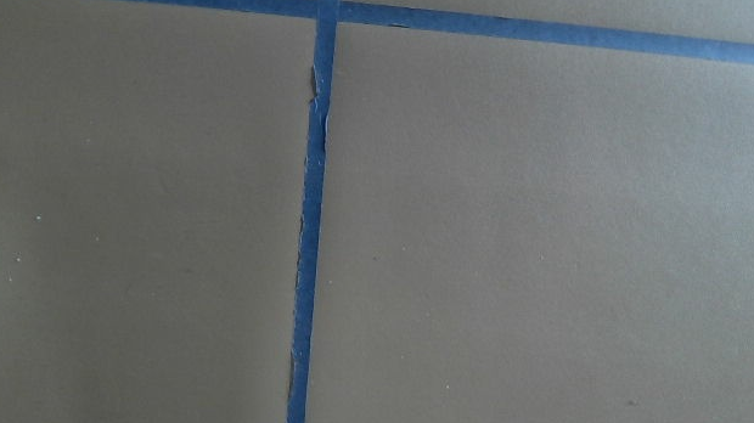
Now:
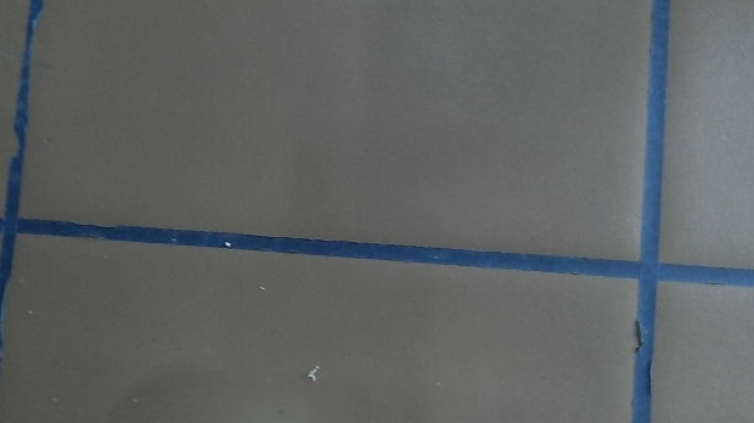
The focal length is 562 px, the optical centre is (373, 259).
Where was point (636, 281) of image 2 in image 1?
[313, 21]
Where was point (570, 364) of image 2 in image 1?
[239, 116]
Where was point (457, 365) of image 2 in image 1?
[109, 117]
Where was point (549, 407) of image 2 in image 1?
[214, 166]
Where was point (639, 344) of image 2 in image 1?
[314, 95]
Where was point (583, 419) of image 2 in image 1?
[251, 179]
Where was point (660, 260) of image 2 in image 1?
out of view
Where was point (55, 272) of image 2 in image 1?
out of view
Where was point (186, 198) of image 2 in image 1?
out of view
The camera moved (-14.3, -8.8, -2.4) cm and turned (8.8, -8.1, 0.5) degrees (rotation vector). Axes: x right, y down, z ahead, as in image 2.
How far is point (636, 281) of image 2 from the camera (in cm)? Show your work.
In image 1: (313, 21)
Lens distortion: small
With the camera's turn undone = (313, 21) rotated by (-8.8, 8.1, -0.5) degrees = (392, 118)
Parallax in x = 392 - 636 = -244 px
Pixels from centre = 392 - 373 = 19 px
Depth = (focal length · move right - pixels from centre · move ahead) / parallax = (562 · (-14.3) - 19 · (-2.4)) / (-244) = (-8036.6 - (-45.6)) / (-244) = -7991 / (-244) = 32.8 cm
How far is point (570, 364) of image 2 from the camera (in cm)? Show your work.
In image 1: (239, 116)
Lens distortion: small
With the camera's turn undone = (239, 116) rotated by (-8.8, 8.1, -0.5) degrees = (322, 208)
Parallax in x = 322 - 570 = -248 px
Pixels from centre = 322 - 373 = -51 px
Depth = (focal length · move right - pixels from centre · move ahead) / parallax = (562 · (-14.3) - (-51) · (-2.4)) / (-248) = (-8036.6 - 122.4) / (-248) = -8159 / (-248) = 32.9 cm
